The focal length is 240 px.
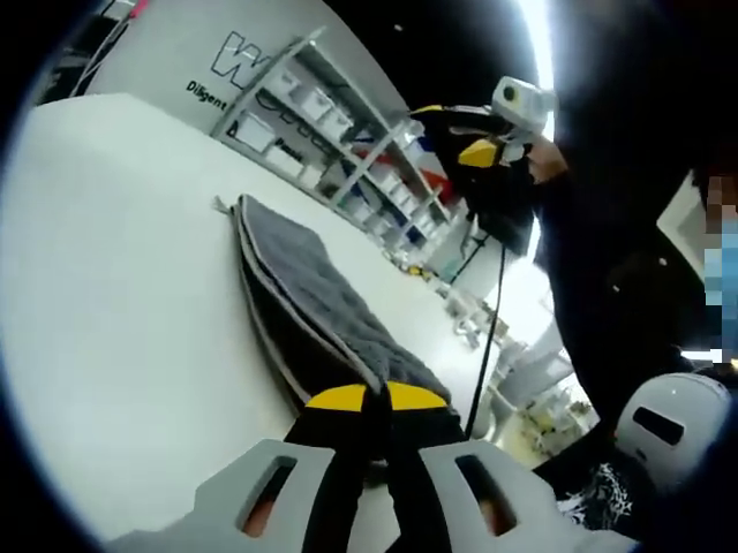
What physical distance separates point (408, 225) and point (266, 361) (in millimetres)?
3877

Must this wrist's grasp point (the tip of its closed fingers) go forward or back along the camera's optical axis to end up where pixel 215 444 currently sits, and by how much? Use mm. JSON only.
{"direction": "back", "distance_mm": 49}

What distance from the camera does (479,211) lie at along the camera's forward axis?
5.23 m

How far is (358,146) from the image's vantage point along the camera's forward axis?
3.05 meters

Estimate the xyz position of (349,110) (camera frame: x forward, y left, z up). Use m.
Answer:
(2.556, 0.292, 2.076)

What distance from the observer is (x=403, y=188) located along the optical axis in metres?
3.30

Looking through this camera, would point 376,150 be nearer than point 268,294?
No

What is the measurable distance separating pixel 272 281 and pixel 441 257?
5971 mm

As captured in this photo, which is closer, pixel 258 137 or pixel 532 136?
pixel 532 136

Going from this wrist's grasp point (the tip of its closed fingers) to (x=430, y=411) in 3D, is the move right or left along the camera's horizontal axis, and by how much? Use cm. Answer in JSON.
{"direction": "right", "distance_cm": 2.4}

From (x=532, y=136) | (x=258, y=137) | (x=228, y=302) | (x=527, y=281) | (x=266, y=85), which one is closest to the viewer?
(x=228, y=302)

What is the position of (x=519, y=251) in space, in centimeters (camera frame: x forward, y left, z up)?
(532.0, -364.5, 59.8)

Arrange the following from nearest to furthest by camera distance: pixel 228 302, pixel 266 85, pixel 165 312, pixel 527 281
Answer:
pixel 165 312
pixel 228 302
pixel 266 85
pixel 527 281

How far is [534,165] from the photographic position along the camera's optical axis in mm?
284

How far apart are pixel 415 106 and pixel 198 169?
3649 mm

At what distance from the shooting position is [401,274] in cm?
112.0

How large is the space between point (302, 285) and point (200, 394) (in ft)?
0.50

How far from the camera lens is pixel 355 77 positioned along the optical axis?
7.627 feet

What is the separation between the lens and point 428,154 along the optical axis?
407.0cm

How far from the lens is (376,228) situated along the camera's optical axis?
3.67m

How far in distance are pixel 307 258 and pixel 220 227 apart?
120mm

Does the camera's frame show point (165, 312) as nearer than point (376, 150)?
Yes

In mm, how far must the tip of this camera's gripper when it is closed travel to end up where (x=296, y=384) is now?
50

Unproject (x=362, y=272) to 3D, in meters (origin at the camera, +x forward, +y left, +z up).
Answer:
(0.599, 0.026, 0.008)

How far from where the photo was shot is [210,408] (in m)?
0.09

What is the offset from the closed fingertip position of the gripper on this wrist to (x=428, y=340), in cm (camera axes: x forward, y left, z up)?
(37.4, -11.9, -8.7)

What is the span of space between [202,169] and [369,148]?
3.20m
